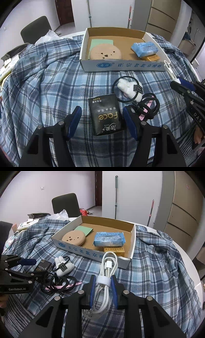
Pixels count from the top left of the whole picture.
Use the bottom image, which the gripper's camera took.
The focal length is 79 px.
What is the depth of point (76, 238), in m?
0.23
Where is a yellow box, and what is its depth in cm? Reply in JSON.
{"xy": [114, 249], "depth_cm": 19.7}
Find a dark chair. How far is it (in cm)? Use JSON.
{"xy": [65, 204], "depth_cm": 78.1}
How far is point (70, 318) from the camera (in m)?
0.04
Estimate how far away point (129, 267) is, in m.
0.19
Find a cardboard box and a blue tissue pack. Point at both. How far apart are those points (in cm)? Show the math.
Cardboard box: pixel (89, 253), depth: about 18.7 cm
Blue tissue pack: pixel (108, 239), depth: about 19.0 cm
Difference in the image plane: about 5.9 cm
Depth difference = 19.0 - 18.7 = 0.3 cm
Straight-line distance = sqrt(difference in the image plane^2 + depth difference^2) = sqrt(5.9^2 + 0.3^2) = 5.9 cm
